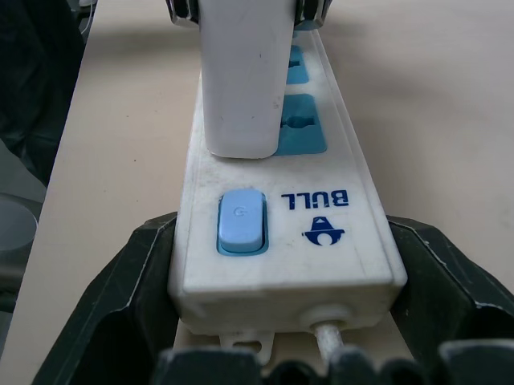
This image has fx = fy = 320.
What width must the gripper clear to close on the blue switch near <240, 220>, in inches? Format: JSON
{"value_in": 0.5}
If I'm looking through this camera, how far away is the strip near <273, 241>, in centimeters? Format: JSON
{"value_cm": 7.9}
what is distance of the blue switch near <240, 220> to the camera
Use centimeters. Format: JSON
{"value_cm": 8.0}
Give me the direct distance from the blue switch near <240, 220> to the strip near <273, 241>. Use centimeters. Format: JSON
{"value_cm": 1.0}
